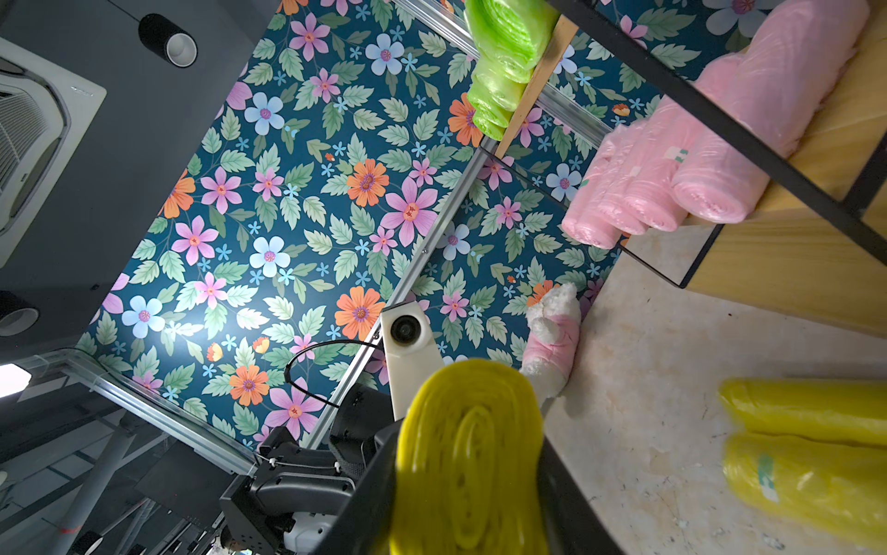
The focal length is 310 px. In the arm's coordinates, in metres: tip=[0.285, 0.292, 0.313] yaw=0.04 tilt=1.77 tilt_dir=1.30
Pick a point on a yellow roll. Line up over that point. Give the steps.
Yellow roll: pixel (469, 442)
Spot straight below the gripper: below the image
Gap right in the image ≈ 0.013 m
Gap up in the image ≈ -0.019 m, after correcting for the viewing angle (in raw pixels, the point is above the landing spot)
Image right, in the arm's axes = (cos(yaw), sin(yaw)) = (cos(0.04), sin(0.04)) = (0.999, 0.040)
Image up, in the arm's axes = (-sin(yaw), cos(yaw)) = (-0.040, 0.999)
Move = gap right · image right + gap up · image up = 0.013 · (0.999, 0.040) + (-0.019) · (-0.040, 0.999) = (0.014, -0.018) m
Target = tip + move = (0.285, 0.292) + (0.014, -0.018) = (0.299, 0.274) m
Length of the move = √(0.014² + (-0.018)²) = 0.023 m
Already lined up (within 0.02 m)? 0.023 ≥ 0.02, so no
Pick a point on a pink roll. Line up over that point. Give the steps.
Pink roll: pixel (799, 54)
Spot straight below the gripper: below the image
Gap right in the image ≈ 0.254 m
Gap up in the image ≈ 0.114 m
Image right, in the arm's axes = (cos(yaw), sin(yaw)) = (cos(0.04), sin(0.04)) = (0.999, 0.040)
Image up, in the arm's axes = (-sin(yaw), cos(yaw)) = (-0.040, 0.999)
Move = gap right · image right + gap up · image up = 0.254 · (0.999, 0.040) + 0.114 · (-0.040, 0.999) = (0.249, 0.124) m
Target = tip + move = (0.285, 0.292) + (0.249, 0.124) = (0.534, 0.416) m
Length of the move = √(0.249² + 0.124²) = 0.278 m
Already lined up (within 0.02 m)? 0.278 ≥ 0.02, so no
